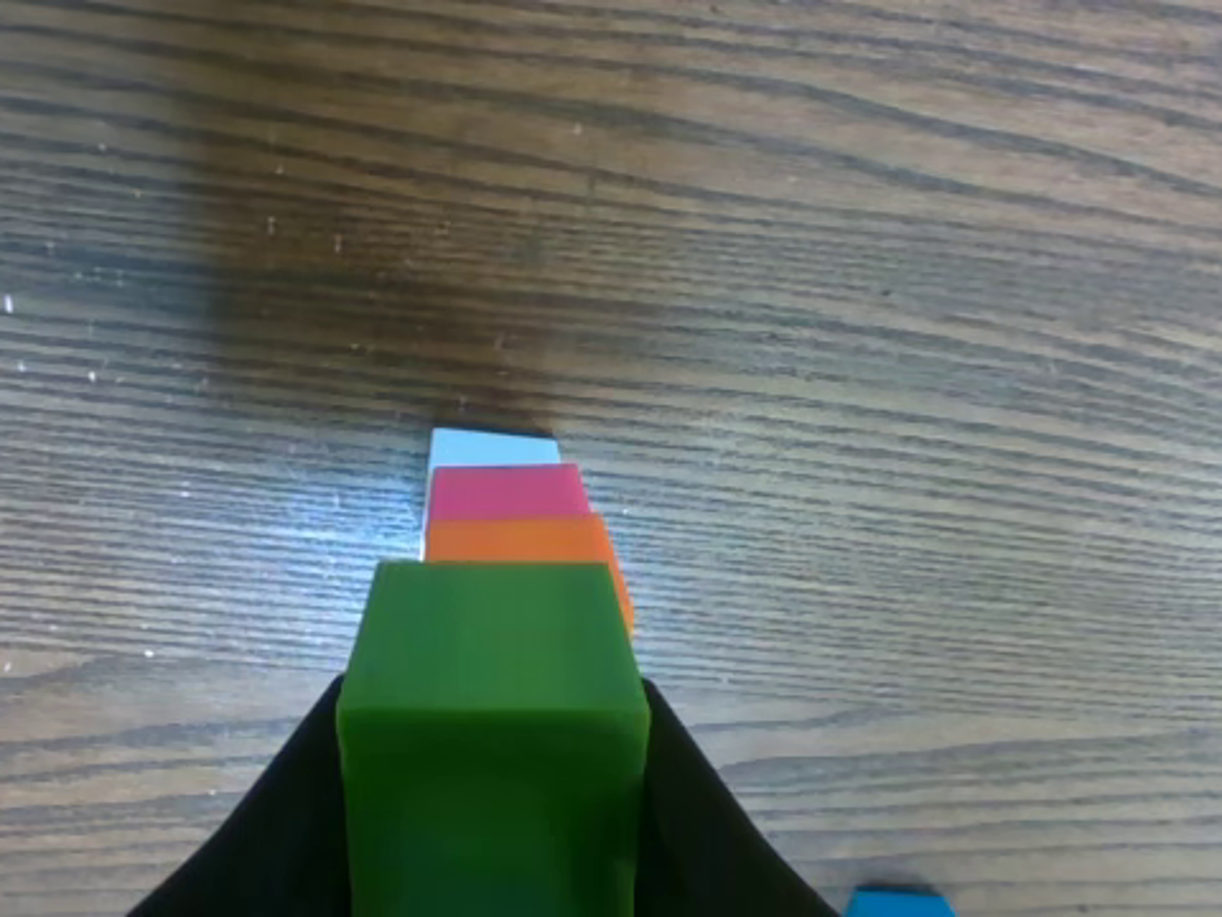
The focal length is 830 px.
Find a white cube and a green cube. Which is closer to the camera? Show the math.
White cube: at (492, 447), depth ≈ 17.0 cm
Green cube: at (492, 689), depth ≈ 7.5 cm
Compare the depths: 7.5 < 17.0
Answer: green cube
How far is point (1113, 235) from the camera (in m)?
0.161
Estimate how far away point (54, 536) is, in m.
0.178
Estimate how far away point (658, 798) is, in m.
0.071
